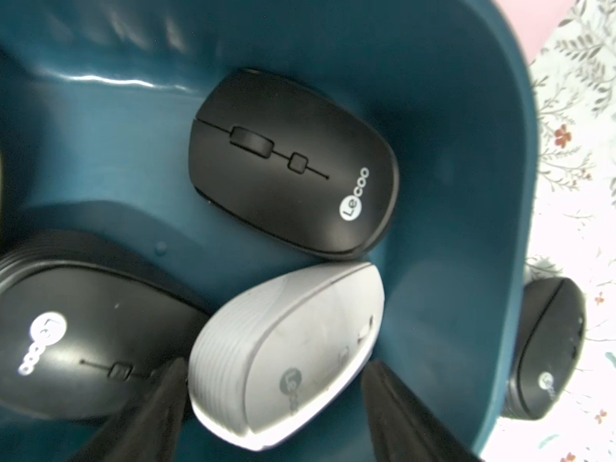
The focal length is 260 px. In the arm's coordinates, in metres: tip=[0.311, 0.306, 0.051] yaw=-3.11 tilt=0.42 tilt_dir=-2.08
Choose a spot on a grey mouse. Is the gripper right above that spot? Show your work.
Grey mouse: pixel (287, 360)
Where the gripper would land: (279, 374)
Gap right in the image ≈ 0.000 m
Gap up in the image ≈ 0.009 m
Image right, in the arm's axes = (cos(yaw), sin(yaw)) = (cos(-3.11), sin(-3.11)) = (-1.000, -0.032)
Image up, in the arm's axes = (-sin(yaw), cos(yaw)) = (0.032, -1.000)
Move = gap right × image right + gap up × image up = 0.000 × (-1.000, -0.032) + 0.009 × (0.032, -1.000) = (0.000, -0.009) m
New position = tip + move = (0.311, 0.306) + (0.000, -0.009) = (0.311, 0.297) m
Distance to move = √(0.000² + (-0.009)²) = 0.009 m
Lined up (within 0.02 m)? 0.009 < 0.02, so yes
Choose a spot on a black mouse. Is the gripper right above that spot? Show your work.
Black mouse: pixel (79, 340)
Where the gripper would land: (279, 374)
Gap right in the image ≈ -0.067 m
Gap up in the image ≈ 0.016 m
Image right, in the arm's axes = (cos(yaw), sin(yaw)) = (cos(-3.11), sin(-3.11)) = (-1.000, -0.032)
Image up, in the arm's axes = (-sin(yaw), cos(yaw)) = (0.032, -1.000)
Move = gap right × image right + gap up × image up = -0.067 × (-1.000, -0.032) + 0.016 × (0.032, -1.000) = (0.068, -0.014) m
New position = tip + move = (0.311, 0.306) + (0.068, -0.014) = (0.379, 0.292) m
Distance to move = √(0.068² + (-0.014)²) = 0.069 m
Lined up (within 0.02 m)? 0.069 ≥ 0.02, so no
